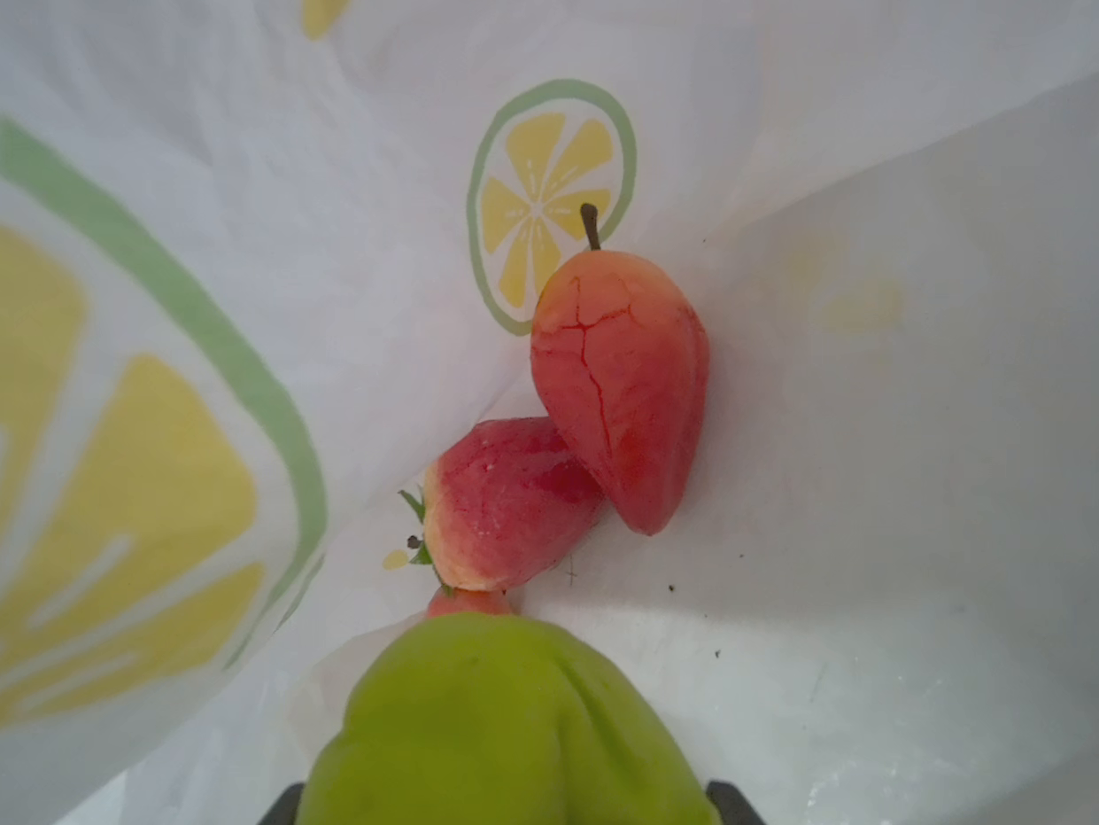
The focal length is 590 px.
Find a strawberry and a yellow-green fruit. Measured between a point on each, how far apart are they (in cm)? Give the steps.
Strawberry: at (507, 506), depth: about 16.5 cm
Yellow-green fruit: at (507, 785), depth: about 7.5 cm
Difference across the image: about 2.6 cm
Depth difference = 16.5 - 7.5 = 9.0 cm
Straight-line distance = sqrt(difference across the image^2 + depth difference^2) = sqrt(2.6^2 + 9.0^2) = 9.4 cm
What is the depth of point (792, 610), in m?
0.15
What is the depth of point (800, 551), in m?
0.15
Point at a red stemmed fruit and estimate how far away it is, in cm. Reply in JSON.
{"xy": [623, 391], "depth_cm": 13.5}
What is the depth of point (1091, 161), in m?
0.11
